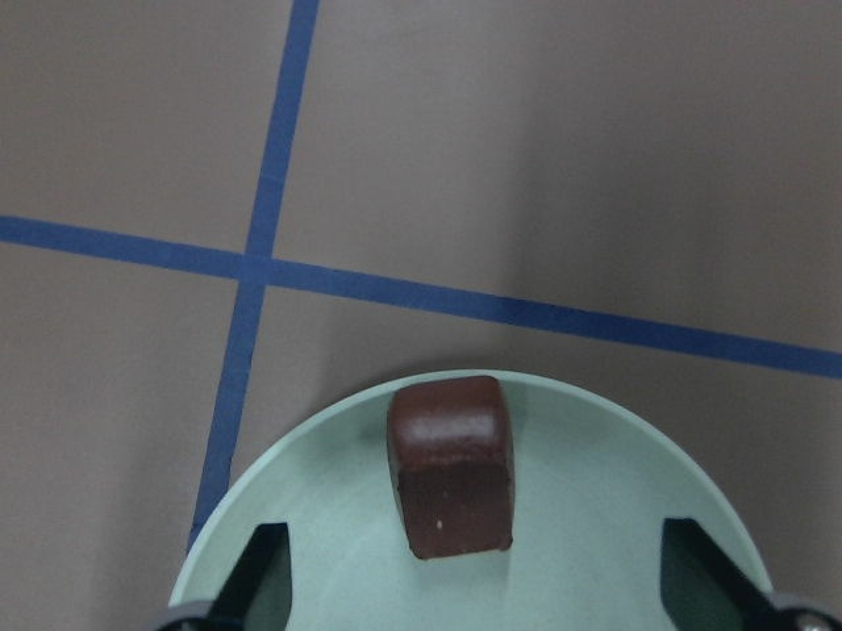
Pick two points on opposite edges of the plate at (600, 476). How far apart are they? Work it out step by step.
Physical size ~ 15.9 cm
Edges: (222, 500), (725, 500)
Size in the image = 725 - 222 = 503 px
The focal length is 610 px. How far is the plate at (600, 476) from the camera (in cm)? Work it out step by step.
Distance = focal length * physical size / size in the image = 610 * 15.9 / 503 = 19.3 cm
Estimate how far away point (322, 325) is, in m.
0.220
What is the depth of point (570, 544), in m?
0.214
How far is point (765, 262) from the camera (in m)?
0.229
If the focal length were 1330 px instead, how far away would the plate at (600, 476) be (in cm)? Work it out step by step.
Distance = focal length * physical size / size in the image = 1330 * 15.9 / 503 = 42.0 cm
